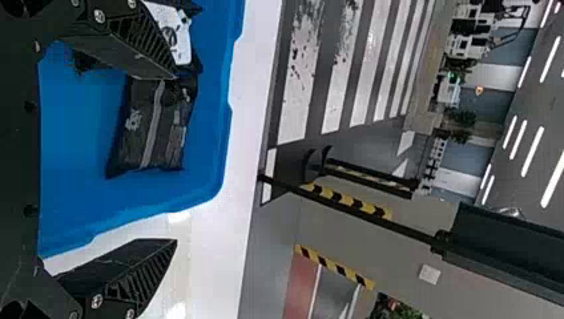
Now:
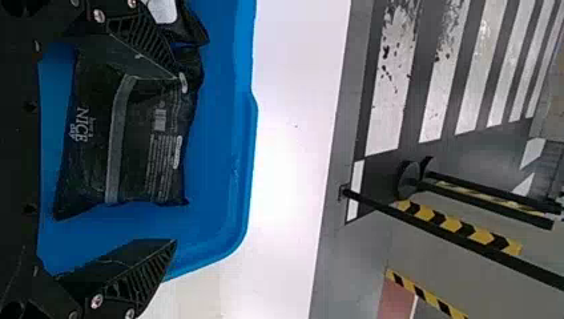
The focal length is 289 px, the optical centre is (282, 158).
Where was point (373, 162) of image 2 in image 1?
[284, 151]
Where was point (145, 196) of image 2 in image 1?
[163, 163]
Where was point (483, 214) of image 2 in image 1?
[367, 191]
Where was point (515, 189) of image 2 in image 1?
[394, 172]
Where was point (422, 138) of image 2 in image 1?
[324, 130]
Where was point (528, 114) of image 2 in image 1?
[402, 112]
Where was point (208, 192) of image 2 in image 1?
[197, 161]
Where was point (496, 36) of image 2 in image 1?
[380, 46]
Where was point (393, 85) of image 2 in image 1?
[300, 83]
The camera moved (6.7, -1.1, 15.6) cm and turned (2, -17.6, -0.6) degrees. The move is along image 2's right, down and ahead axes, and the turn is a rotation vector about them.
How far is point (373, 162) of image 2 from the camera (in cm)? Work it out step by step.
Same point in image 1: (284, 151)
Lens distortion: small
Without the rotation = (284, 151) rotated by (-2, 17.6, 0.6) degrees = (376, 162)
Shift in x = 376 - 373 = 3 px, too small to triangulate
Estimated depth ≈ 192.4 cm
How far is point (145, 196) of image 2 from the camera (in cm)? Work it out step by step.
Same point in image 1: (163, 163)
Lens distortion: small
Without the rotation = (163, 163) rotated by (-2, 17.6, 0.6) degrees = (258, 172)
Shift in x = 258 - 145 = 113 px
Pixels from centre = 258 - 282 = -24 px
Depth = (focal length * move right - pixels from centre * move ahead) / shift = (289 * 6.7 - (-24) * 15.6) / 113 = (1936.3 - (-374.4)) / 113 = 2310.7 / 113 = 20.4 cm
